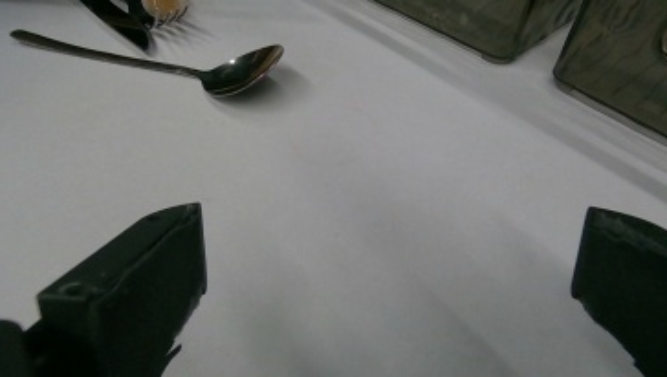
does the spot at (132, 209) sit closer to the lens than the spot at (286, 26) does
Answer yes or no.
yes

distance from camera to the spot at (420, 21)? Tell me briefly.
9.0 inches.

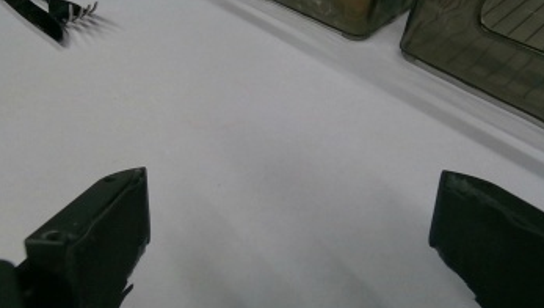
does the spot at (151, 62) sit closer to the lens than the spot at (215, 274) does
Answer yes or no.
no

distance from camera to the spot at (199, 168)? Tell me briefly.
6.2 inches.

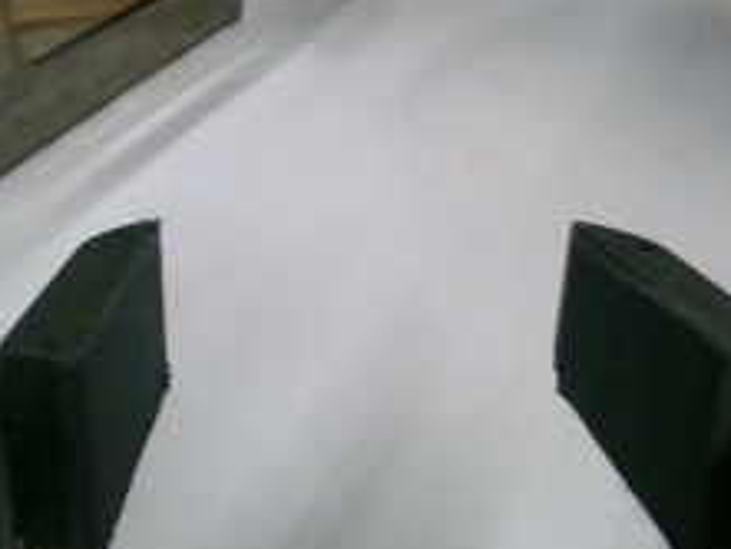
does the spot at (153, 378) sit closer to the lens than the spot at (491, 441) does
Answer yes or no.
yes

distance from camera to the spot at (84, 510)? Tell me briefly.
2.8 inches.

